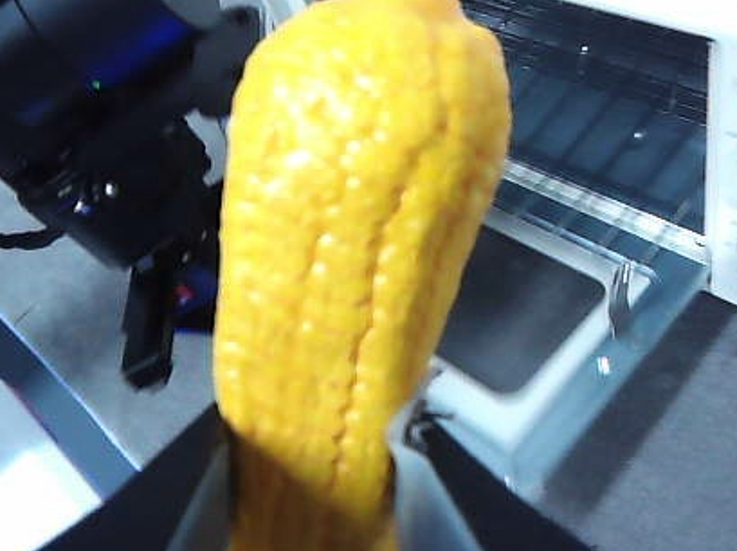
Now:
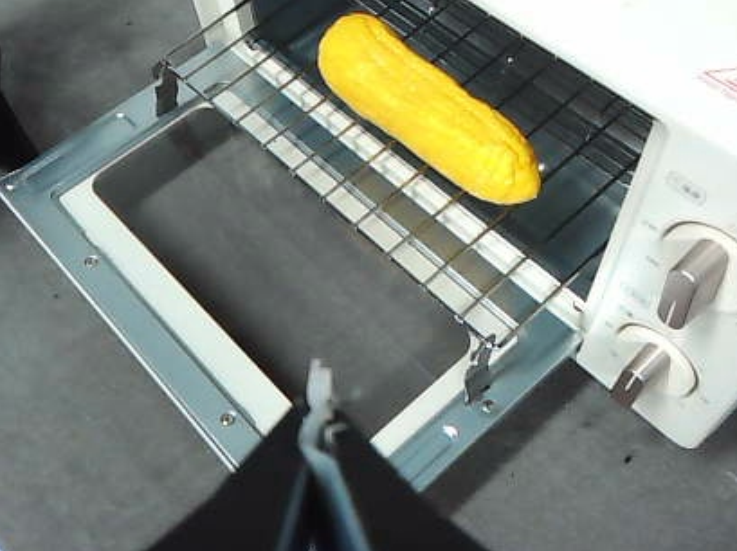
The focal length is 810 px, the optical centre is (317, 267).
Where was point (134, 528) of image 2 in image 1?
hidden
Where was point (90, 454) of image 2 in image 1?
hidden
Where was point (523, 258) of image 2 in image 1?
[628, 209]
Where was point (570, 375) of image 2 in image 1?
[708, 307]
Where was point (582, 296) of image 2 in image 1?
[700, 231]
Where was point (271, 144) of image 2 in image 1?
hidden
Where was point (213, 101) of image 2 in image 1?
hidden
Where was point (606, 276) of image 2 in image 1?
[712, 200]
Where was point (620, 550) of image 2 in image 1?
out of view
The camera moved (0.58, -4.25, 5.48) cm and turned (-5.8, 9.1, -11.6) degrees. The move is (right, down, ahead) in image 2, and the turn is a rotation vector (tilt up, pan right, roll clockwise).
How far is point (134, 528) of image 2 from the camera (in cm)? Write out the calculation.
In image 1: hidden, so can't triangulate
Depth ~ 39.9 cm
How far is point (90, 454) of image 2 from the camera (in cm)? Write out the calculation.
In image 1: hidden, so can't triangulate
Depth ~ 41.9 cm
